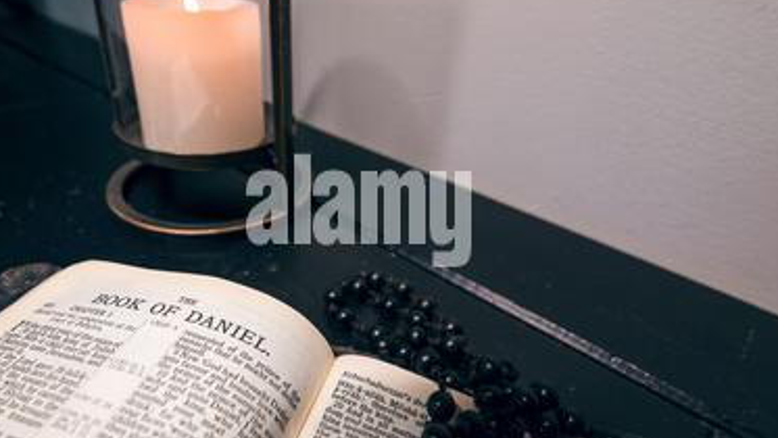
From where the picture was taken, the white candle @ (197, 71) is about 34.7 centimeters away.
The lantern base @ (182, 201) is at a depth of 40.1 centimeters.
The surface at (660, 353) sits 32.2 centimeters from the camera.
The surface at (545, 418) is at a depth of 26.5 centimeters.
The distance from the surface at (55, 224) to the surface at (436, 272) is 19.9 centimeters.
